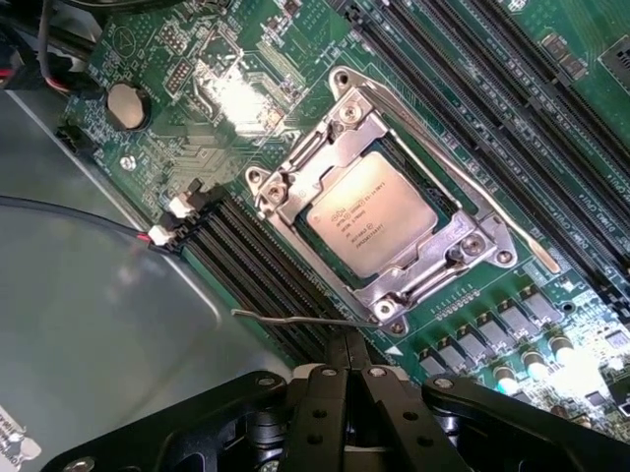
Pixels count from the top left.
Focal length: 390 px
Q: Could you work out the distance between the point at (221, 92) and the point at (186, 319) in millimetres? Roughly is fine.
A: Around 106 millimetres
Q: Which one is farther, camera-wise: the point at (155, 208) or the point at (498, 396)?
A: The point at (155, 208)
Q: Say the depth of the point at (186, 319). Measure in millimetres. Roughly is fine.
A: Around 186 millimetres
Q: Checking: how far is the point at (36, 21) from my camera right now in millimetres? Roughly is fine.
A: Around 193 millimetres
